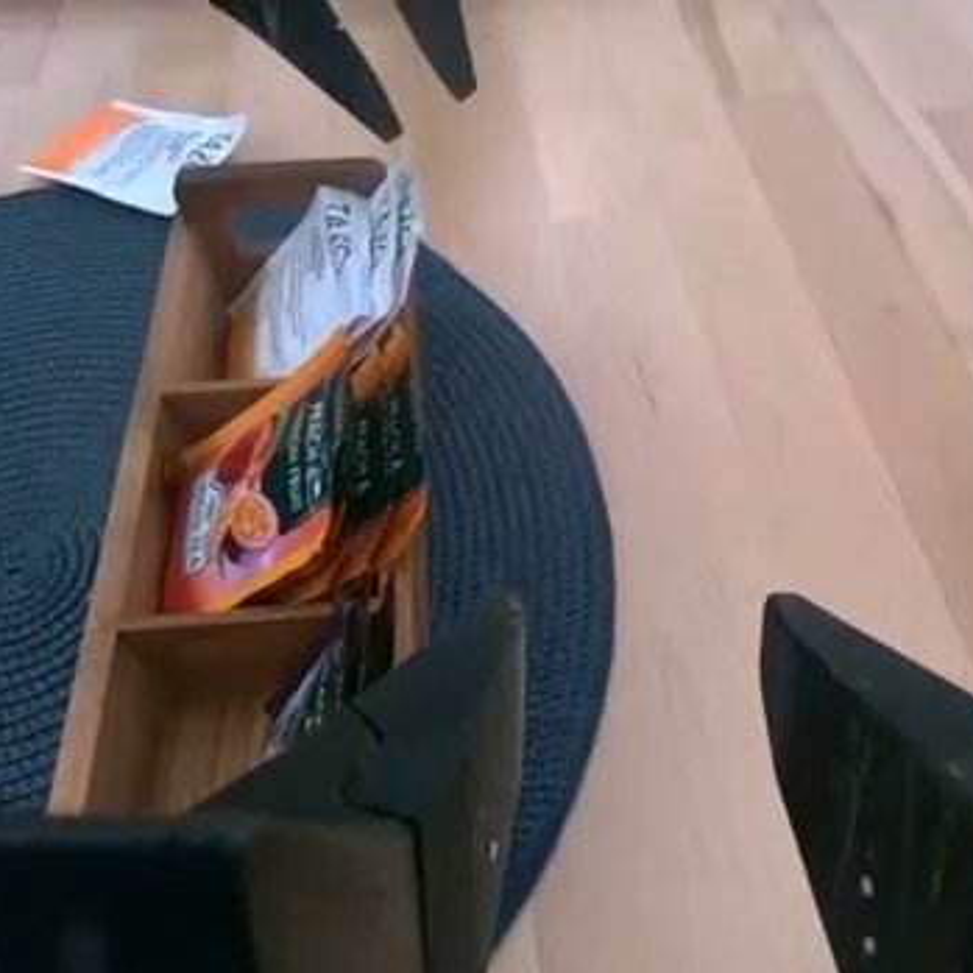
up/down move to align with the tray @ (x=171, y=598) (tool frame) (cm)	5.5 down
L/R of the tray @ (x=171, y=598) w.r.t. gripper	left
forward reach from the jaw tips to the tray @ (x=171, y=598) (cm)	12.0
